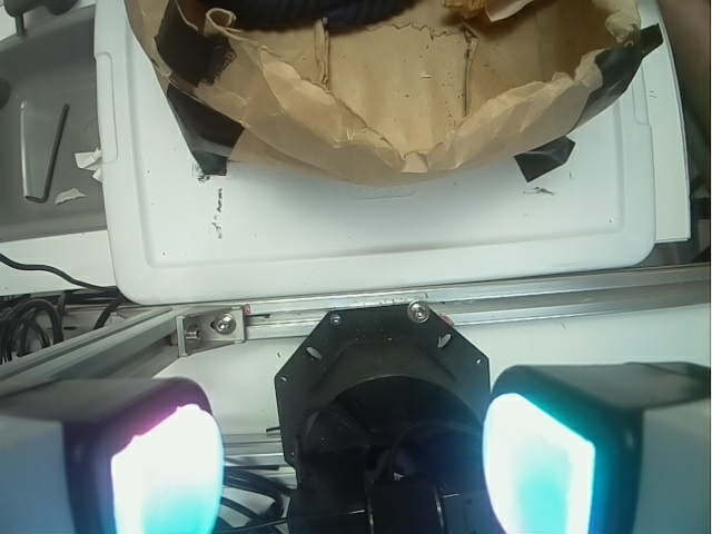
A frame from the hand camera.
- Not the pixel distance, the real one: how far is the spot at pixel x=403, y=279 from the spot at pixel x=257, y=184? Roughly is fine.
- 12 cm
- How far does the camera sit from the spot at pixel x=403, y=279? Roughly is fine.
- 26 cm
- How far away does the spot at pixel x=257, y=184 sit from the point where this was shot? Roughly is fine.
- 26 cm
